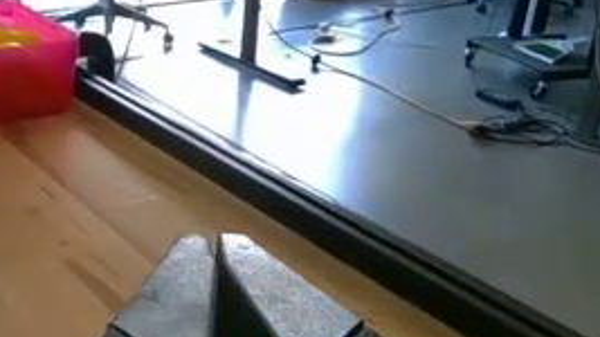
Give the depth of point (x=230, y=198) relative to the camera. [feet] 1.7
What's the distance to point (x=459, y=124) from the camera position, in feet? 10.6
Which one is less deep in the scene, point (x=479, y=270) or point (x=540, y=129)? point (x=479, y=270)
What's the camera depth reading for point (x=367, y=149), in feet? 9.5
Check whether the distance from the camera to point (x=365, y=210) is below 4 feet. No.
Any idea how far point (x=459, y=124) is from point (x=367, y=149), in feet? 1.7
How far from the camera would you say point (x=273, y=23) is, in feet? 14.5
